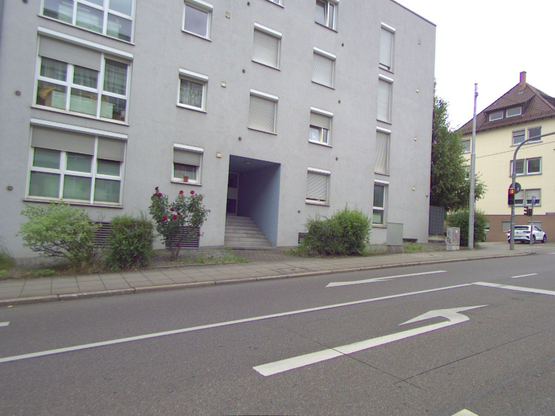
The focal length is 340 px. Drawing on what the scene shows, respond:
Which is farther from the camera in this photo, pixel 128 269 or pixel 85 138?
pixel 85 138

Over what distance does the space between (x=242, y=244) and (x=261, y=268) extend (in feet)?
14.6

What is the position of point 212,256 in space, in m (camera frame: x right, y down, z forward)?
(-2.17, 1.54, 11.31)

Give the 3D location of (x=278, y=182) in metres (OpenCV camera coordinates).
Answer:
(0.00, -1.07, 15.03)

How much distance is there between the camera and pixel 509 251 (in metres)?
16.5

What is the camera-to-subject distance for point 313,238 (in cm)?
1318

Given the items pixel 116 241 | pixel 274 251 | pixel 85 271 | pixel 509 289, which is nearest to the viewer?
pixel 509 289

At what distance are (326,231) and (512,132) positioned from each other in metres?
32.4

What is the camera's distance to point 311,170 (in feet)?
53.1

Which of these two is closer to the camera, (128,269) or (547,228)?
(128,269)

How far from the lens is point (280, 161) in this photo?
15.1m

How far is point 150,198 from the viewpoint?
1055 centimetres

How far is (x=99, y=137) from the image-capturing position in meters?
11.1

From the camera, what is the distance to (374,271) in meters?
10.1

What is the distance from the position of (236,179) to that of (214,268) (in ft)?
30.9

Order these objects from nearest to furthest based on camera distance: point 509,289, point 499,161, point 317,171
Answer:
1. point 509,289
2. point 317,171
3. point 499,161

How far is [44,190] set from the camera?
10.4 metres

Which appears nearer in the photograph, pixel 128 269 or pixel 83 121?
pixel 128 269

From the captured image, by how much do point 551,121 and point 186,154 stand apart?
35.4m

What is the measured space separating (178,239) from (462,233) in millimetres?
15485

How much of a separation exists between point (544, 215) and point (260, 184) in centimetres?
3031

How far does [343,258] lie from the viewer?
12194 mm

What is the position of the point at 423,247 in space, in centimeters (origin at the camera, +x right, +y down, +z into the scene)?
(675, 178, 1622)
